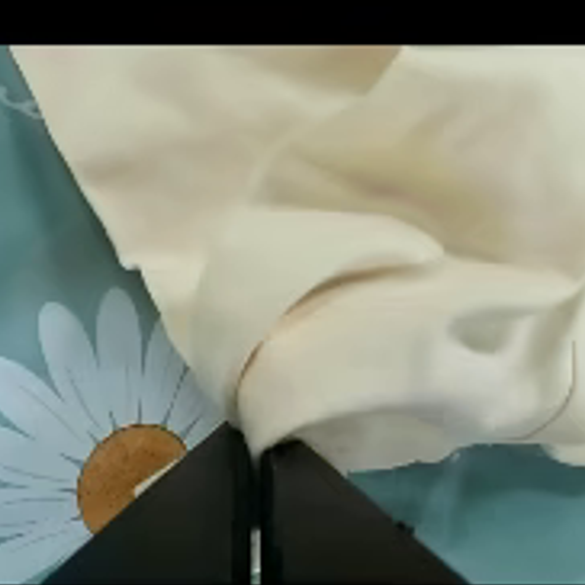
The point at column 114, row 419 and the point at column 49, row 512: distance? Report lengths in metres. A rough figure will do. 0.03
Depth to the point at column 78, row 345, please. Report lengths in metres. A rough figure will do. 0.22
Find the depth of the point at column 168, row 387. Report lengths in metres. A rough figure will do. 0.23
